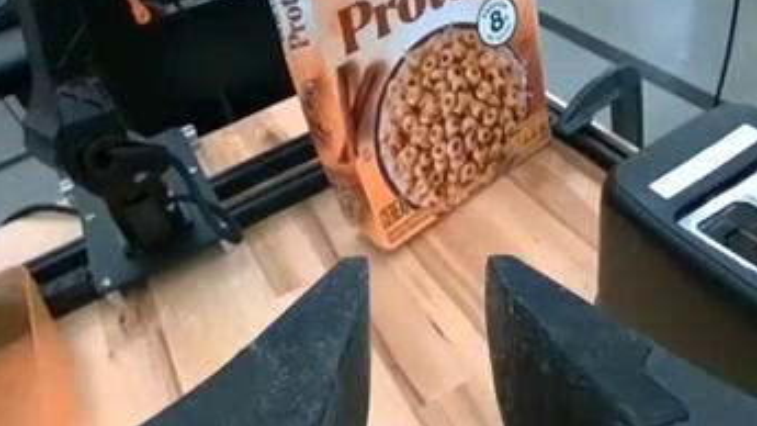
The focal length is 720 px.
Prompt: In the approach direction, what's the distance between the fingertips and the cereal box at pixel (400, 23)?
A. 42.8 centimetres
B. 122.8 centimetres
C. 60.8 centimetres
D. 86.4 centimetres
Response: A

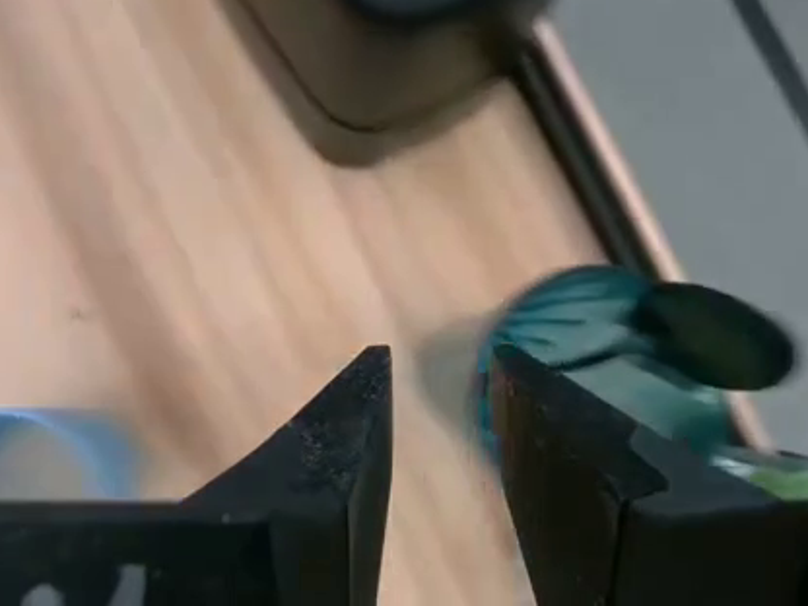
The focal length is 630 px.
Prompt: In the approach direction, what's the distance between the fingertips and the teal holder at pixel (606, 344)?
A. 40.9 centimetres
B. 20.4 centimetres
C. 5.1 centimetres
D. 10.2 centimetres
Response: D

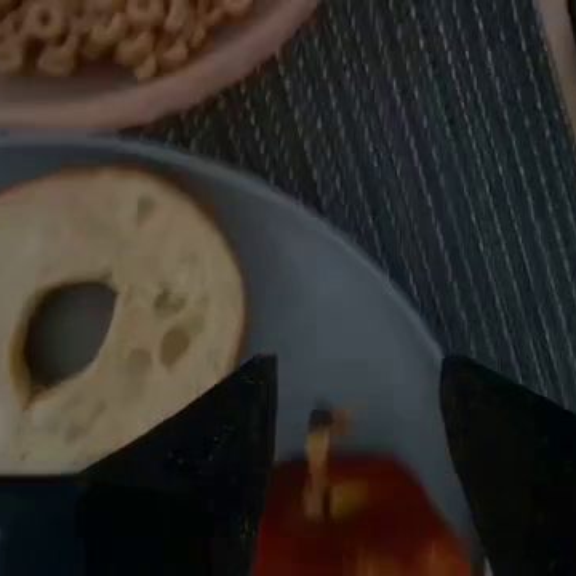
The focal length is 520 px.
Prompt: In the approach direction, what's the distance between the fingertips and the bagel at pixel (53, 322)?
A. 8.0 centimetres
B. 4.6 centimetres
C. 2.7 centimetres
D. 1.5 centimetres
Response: B

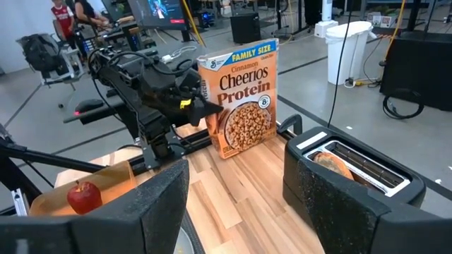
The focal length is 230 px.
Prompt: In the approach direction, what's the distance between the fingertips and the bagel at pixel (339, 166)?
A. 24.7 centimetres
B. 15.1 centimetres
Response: A

